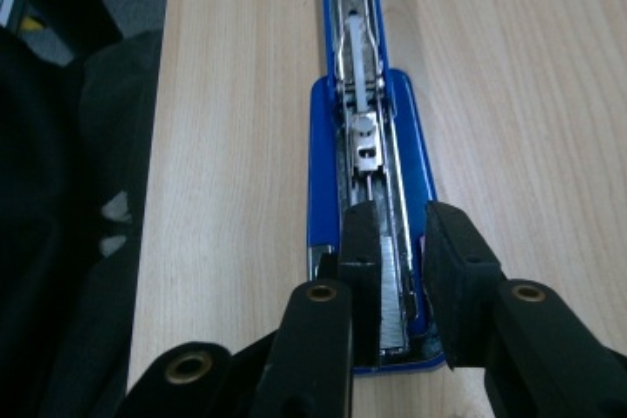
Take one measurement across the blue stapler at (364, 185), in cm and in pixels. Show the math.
Physical span ≈ 5.3 cm
Opposite edges: (309, 188), (433, 182)
Apparent span = √((433 − 309)² + (188 − 182)²) = 124 px
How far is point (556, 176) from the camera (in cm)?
16.9
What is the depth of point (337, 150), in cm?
15.6
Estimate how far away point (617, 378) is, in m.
0.049
